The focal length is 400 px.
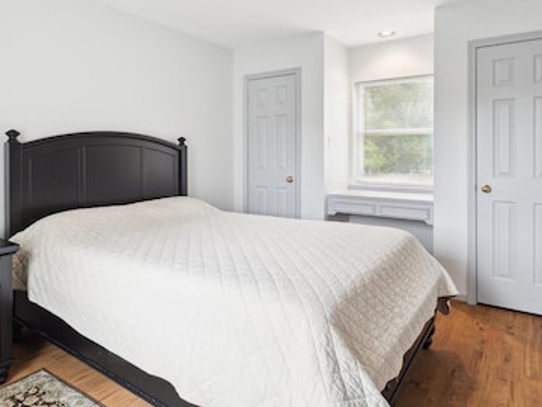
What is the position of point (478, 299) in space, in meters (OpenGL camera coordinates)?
(1.59, -0.72, -3.45)

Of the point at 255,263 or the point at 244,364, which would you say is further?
the point at 255,263

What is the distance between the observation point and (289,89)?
4065mm

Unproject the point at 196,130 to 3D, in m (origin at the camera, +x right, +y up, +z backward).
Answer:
(-0.77, 0.75, -3.93)

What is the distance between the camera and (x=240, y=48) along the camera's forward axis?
4321 mm

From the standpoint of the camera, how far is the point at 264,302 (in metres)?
1.47

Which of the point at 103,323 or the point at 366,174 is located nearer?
the point at 103,323

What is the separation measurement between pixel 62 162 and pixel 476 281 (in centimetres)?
328

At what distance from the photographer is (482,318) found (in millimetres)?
3214

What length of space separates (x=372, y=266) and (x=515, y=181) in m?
1.92

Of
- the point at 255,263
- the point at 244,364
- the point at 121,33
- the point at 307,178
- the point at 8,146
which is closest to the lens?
the point at 244,364

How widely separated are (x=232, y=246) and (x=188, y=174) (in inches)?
74.0

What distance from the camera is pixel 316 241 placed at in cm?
232

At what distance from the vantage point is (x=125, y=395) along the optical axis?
2.07 metres

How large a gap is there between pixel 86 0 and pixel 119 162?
4.16 ft

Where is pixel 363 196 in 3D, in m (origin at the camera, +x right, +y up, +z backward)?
(0.84, 0.09, -3.88)

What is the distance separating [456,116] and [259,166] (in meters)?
1.92

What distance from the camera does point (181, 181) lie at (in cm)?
373

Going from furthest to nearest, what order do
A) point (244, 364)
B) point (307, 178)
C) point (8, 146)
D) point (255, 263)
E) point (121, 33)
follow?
point (307, 178) → point (121, 33) → point (8, 146) → point (255, 263) → point (244, 364)

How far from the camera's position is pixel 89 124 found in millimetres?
2903

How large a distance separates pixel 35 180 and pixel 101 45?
3.87 ft

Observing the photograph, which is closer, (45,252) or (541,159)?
(45,252)

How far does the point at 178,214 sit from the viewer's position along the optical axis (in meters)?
3.09
